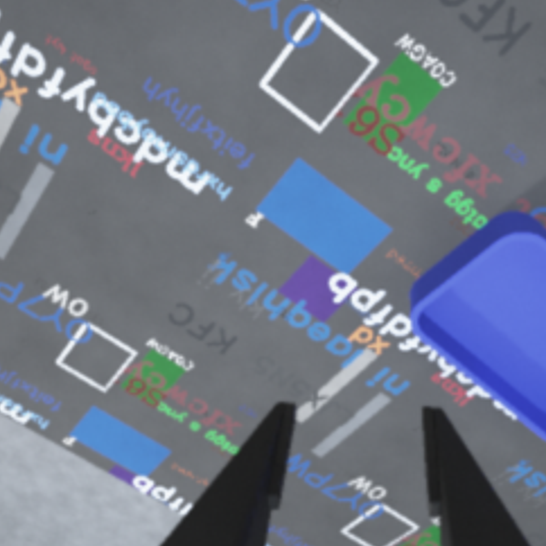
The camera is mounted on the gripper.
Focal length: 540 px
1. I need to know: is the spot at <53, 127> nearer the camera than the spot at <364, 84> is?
No
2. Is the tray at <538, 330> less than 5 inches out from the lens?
No
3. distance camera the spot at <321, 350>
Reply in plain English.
Approximately 10.5 inches.
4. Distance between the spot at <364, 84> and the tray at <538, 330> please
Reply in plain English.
Just about 5.2 inches.
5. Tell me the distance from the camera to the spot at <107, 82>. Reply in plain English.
8.4 inches.
